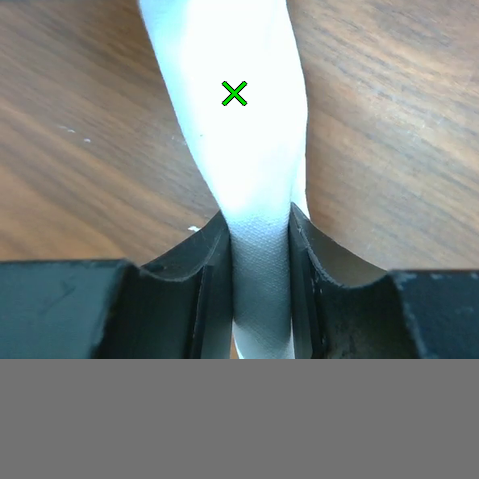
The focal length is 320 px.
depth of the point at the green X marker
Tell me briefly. The depth is 4.3 in.
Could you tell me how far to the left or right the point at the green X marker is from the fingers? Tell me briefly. Estimate: 0.4 in left.
